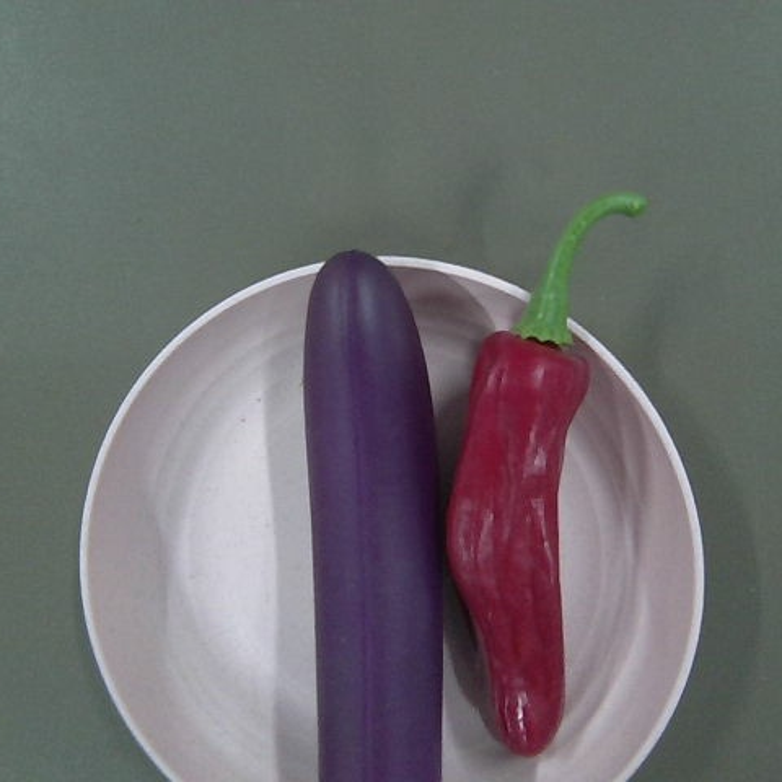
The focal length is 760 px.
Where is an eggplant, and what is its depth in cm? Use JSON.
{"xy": [369, 395], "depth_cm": 21.5}
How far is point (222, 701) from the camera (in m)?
0.27
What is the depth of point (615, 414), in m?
0.24
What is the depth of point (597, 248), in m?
0.26
